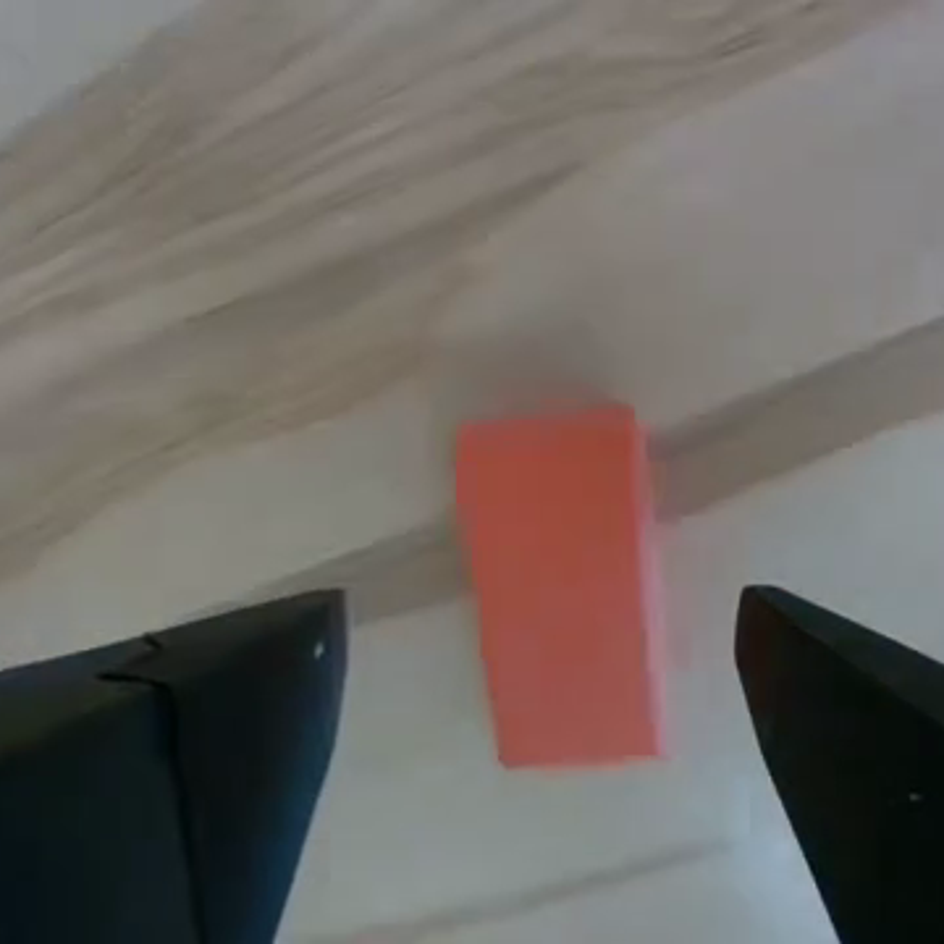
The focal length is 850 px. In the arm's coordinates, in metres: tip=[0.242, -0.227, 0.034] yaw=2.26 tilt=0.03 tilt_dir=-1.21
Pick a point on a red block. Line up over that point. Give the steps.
Red block: at (559, 583)
Spot straight below the gripper: (533, 538)
Gap right in the image ≈ 0.005 m
Gap up in the image ≈ -0.008 m
Image right, in the arm's axes = (cos(yaw), sin(yaw)) = (cos(2.26), sin(2.26)) = (-0.636, 0.772)
Image up, in the arm's axes = (-sin(yaw), cos(yaw)) = (-0.772, -0.636)
Move = gap right * image right + gap up * image up = 0.005 * (-0.636, 0.772) + (-0.008) * (-0.772, -0.636) = (0.003, 0.009) m
New position = tip + move = (0.242, -0.227) + (0.003, 0.009) = (0.245, -0.218) m
Length of the move = sqrt(0.003^2 + 0.009^2) = 0.009 m
Lined up before the move (within 0.02 m)? 0.009 < 0.02, so yes
